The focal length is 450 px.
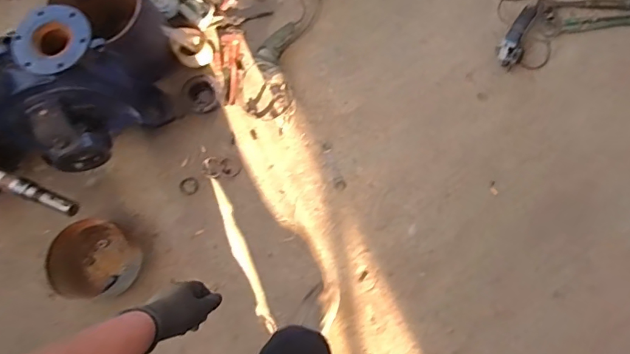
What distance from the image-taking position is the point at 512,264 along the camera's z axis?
1.423 meters

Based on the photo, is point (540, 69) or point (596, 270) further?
point (540, 69)

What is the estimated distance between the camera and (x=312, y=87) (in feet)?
5.443

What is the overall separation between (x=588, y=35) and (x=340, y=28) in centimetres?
91.2

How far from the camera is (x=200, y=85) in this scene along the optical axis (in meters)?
1.672

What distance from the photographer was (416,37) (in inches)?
65.12

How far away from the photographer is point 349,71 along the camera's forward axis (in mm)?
1675

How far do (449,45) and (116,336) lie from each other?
56.37 inches

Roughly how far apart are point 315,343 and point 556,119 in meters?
1.167

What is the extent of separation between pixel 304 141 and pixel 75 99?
680 mm

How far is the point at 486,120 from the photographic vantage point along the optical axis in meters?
1.542

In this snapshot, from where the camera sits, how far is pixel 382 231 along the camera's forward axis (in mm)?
1508

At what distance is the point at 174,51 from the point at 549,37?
135.2 cm

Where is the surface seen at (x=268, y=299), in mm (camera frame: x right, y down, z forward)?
(-144, 399, 1506)

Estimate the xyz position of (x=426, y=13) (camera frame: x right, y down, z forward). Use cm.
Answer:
(42.3, -61.6, 166.6)

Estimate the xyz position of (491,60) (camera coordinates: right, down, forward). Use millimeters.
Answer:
(642, -424, 1575)

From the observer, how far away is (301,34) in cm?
169.6

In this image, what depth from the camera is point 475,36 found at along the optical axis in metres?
1.605

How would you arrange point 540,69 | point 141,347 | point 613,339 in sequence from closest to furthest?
point 141,347 → point 613,339 → point 540,69

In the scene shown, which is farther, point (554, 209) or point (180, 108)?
point (180, 108)

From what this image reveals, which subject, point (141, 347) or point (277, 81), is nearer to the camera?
point (141, 347)

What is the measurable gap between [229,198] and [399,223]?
0.586m

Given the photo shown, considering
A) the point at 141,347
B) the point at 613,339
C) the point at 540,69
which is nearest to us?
the point at 141,347
